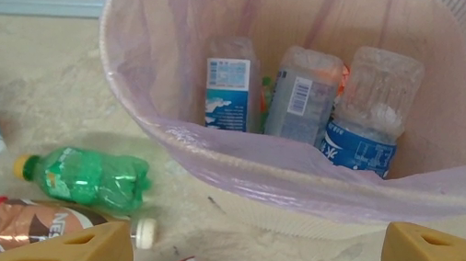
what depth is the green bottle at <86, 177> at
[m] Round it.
approximately 0.39m
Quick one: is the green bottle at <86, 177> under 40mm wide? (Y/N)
N
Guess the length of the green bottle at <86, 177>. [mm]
approximately 162mm
